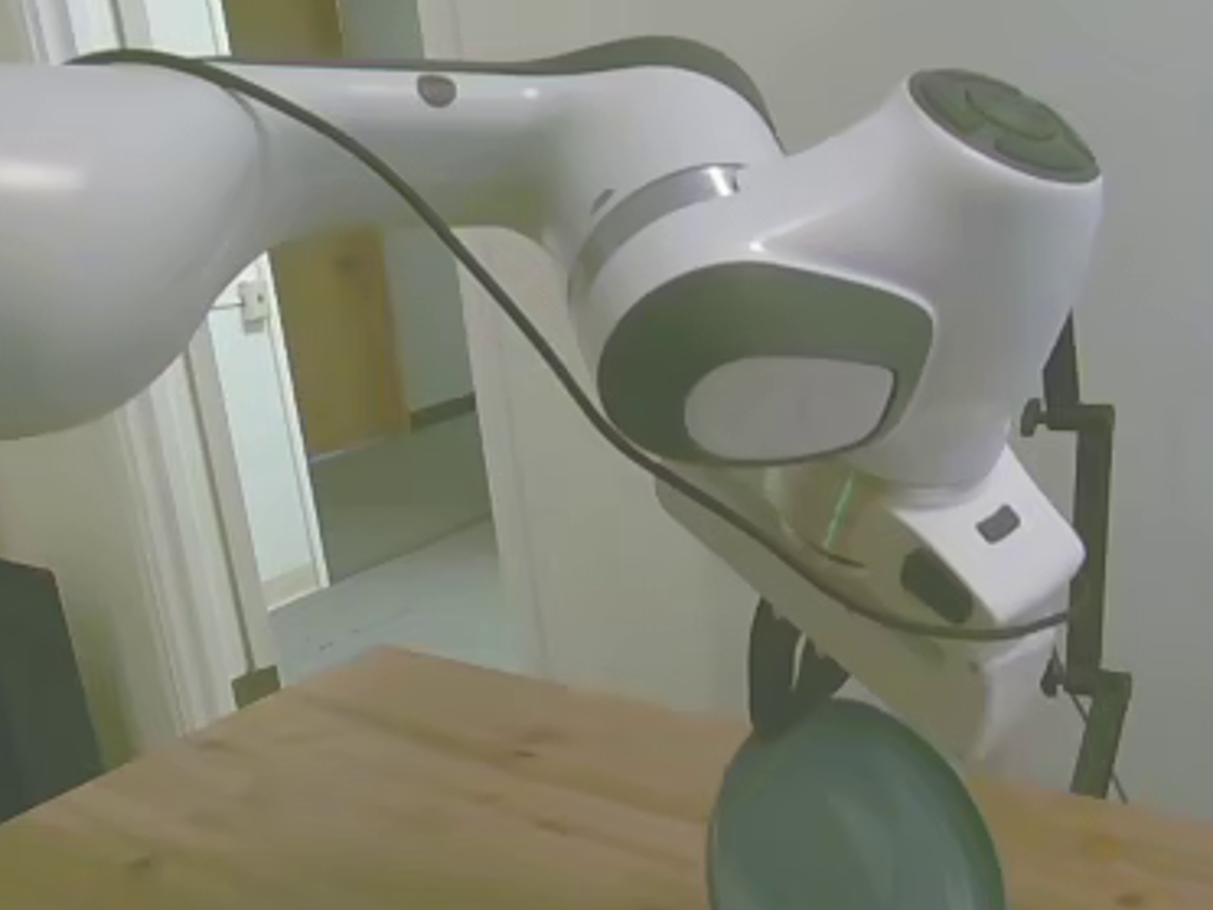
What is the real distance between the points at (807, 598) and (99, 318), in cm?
33.2
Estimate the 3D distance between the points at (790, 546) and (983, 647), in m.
0.102
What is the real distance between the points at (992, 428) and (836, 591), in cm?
11.1
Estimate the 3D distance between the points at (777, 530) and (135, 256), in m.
0.311
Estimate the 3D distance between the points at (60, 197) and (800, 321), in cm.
21.4
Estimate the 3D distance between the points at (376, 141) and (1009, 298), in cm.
22.2
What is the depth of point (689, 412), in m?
0.411
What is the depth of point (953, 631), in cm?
49.3
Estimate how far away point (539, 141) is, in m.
0.473
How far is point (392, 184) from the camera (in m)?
0.463
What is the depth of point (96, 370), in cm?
35.7
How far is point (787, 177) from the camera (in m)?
0.408
